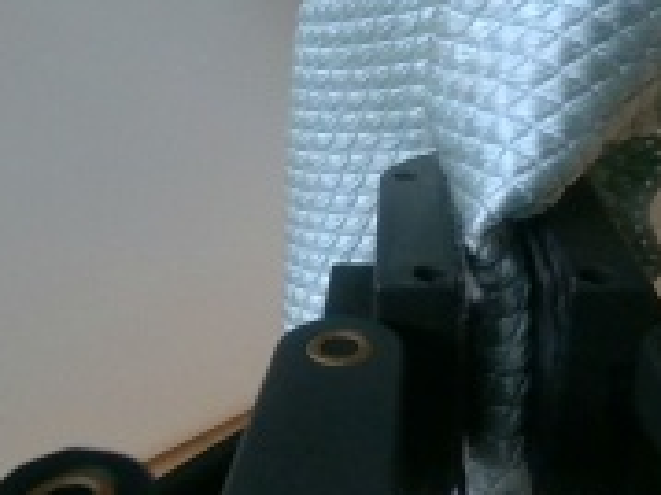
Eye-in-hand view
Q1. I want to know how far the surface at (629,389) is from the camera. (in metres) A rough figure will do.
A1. 0.08 m

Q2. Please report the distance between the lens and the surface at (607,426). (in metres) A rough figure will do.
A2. 0.08 m

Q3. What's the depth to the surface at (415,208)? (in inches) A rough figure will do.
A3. 4 in

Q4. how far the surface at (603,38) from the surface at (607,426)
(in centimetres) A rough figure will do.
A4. 4 cm

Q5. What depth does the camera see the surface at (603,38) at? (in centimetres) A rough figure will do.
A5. 8 cm

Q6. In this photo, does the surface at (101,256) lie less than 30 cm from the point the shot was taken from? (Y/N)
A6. Y

